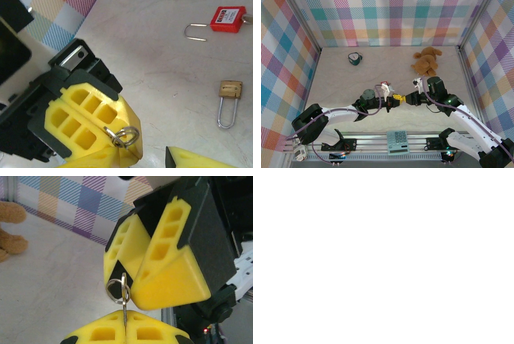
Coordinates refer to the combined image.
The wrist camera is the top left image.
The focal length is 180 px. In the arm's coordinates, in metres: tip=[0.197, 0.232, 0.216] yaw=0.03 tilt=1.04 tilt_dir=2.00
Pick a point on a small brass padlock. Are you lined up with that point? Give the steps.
Small brass padlock: pixel (230, 91)
Spot straight below the gripper: (224, 166)
Error right in the picture ~ 0.033 m
Error up in the picture ~ 0.103 m
Picture right, in the arm's axes = (cos(yaw), sin(yaw)) = (cos(0.03), sin(0.03)) = (1.000, 0.030)
Picture up, in the arm's axes = (-sin(yaw), cos(yaw)) = (-0.030, 1.000)
Move = error right * picture right + error up * picture up = 0.033 * (1.000, 0.030) + 0.103 * (-0.030, 1.000) = (0.030, 0.104) m
New position = tip + move = (0.197, 0.232) + (0.030, 0.104) = (0.227, 0.336) m
Length of the move = sqrt(0.030**2 + 0.104**2) = 0.108 m
Lined up (within 0.02 m)? 0.108 >= 0.02, so no
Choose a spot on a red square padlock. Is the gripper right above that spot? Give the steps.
Red square padlock: pixel (228, 19)
Spot straight below the gripper: (224, 166)
Error right in the picture ~ 0.058 m
Error up in the picture ~ 0.223 m
Picture right, in the arm's axes = (cos(yaw), sin(yaw)) = (cos(0.03), sin(0.03)) = (1.000, 0.030)
Picture up, in the arm's axes = (-sin(yaw), cos(yaw)) = (-0.030, 1.000)
Move = error right * picture right + error up * picture up = 0.058 * (1.000, 0.030) + 0.223 * (-0.030, 1.000) = (0.051, 0.225) m
New position = tip + move = (0.197, 0.232) + (0.051, 0.225) = (0.248, 0.457) m
Length of the move = sqrt(0.051**2 + 0.225**2) = 0.231 m
Lined up (within 0.02 m)? 0.231 >= 0.02, so no
